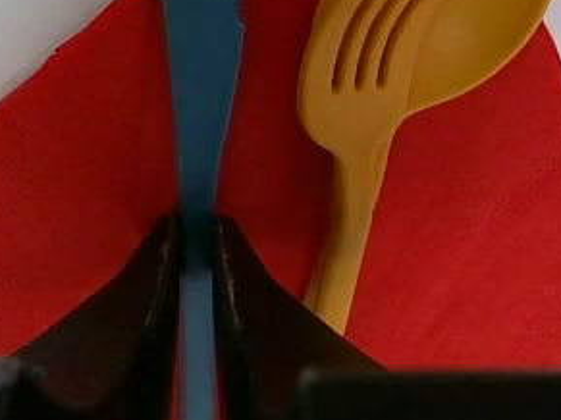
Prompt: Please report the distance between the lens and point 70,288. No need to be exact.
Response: I'd estimate 15 cm.

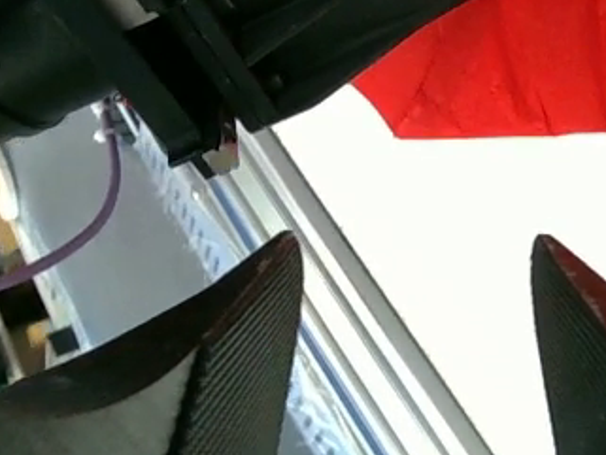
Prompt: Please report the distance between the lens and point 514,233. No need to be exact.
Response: I'd estimate 25 cm.

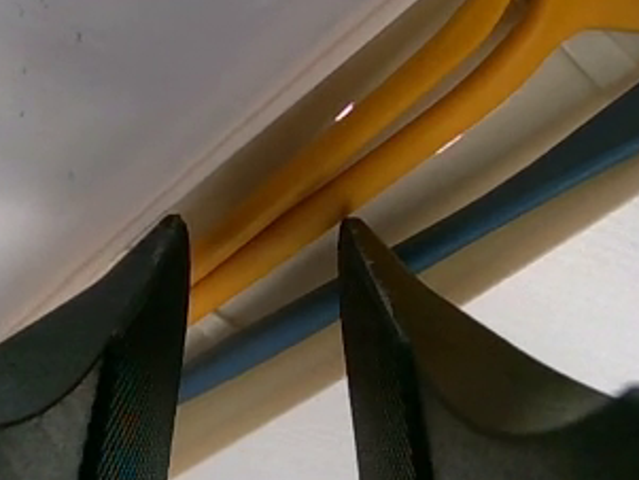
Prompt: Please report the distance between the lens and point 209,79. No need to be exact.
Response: I'd estimate 14 cm.

